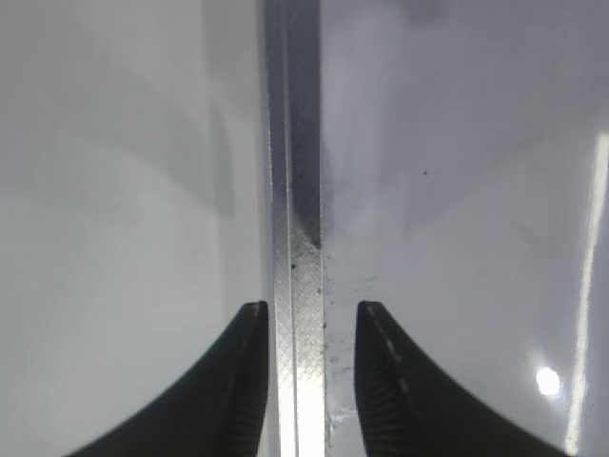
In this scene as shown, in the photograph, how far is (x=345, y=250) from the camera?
15.8 centimetres

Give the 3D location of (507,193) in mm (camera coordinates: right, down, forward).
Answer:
(70, -7, 164)

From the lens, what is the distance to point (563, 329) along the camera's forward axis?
0.182 m

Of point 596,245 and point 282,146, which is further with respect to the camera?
point 596,245

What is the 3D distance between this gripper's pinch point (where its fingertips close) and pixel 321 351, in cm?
4.7

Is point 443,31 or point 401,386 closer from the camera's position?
point 401,386

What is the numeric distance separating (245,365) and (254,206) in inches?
2.98

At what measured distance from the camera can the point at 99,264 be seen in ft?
0.491

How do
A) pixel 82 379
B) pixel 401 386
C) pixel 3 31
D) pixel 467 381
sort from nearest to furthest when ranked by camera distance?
pixel 401 386 < pixel 3 31 < pixel 82 379 < pixel 467 381

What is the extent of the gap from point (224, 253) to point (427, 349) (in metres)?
0.082

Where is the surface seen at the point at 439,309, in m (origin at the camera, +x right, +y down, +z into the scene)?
(0.048, 0.035, 0.169)

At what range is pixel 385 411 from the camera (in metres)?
0.087

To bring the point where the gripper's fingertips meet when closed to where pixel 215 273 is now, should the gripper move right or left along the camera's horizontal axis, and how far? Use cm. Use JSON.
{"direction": "left", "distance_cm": 3.3}

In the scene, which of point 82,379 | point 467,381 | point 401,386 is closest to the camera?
point 401,386

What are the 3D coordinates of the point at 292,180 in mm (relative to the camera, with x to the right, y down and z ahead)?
(-4, -10, 151)

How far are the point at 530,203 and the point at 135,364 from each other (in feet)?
0.484

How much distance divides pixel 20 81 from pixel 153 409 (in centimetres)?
10.7

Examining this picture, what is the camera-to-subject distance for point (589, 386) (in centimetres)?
19.1

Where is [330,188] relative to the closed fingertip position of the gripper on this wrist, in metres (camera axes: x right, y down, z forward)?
(0.006, -0.043, 0.032)

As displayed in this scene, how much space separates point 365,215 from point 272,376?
0.220ft

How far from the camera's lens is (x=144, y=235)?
0.150 m

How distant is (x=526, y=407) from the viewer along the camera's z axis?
0.615ft

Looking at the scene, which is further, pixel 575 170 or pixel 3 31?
pixel 575 170

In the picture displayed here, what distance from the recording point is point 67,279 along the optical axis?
14.9 centimetres

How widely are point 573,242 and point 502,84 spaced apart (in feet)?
0.215

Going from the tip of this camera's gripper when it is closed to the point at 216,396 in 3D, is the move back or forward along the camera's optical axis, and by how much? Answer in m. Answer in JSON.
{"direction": "back", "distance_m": 0.044}

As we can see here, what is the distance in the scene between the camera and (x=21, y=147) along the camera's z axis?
0.137m
